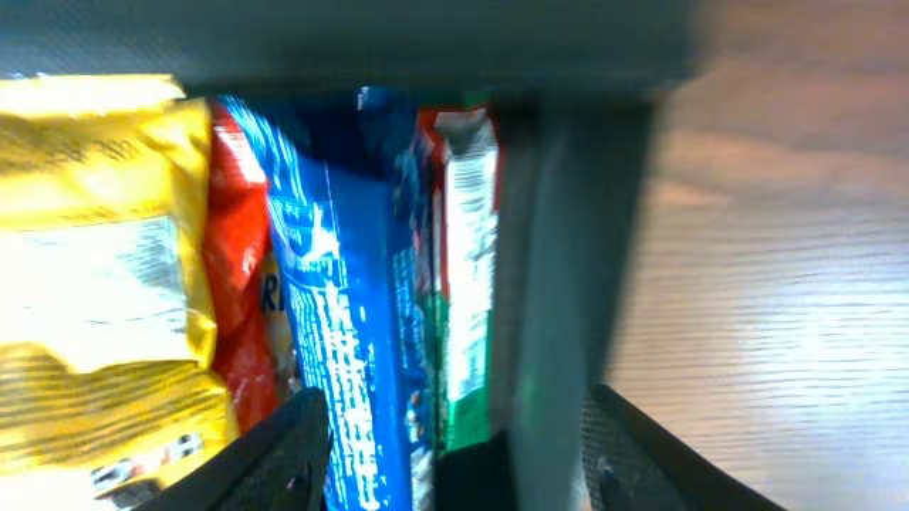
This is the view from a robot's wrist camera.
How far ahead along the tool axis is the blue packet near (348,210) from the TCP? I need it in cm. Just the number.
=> 3.8
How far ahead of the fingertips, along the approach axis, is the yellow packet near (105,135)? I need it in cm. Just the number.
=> 2.8
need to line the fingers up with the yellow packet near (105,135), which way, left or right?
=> left
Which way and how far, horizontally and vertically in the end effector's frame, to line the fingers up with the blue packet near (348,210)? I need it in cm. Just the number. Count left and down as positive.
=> +2.6, -3.3
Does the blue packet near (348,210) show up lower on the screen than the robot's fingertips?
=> no
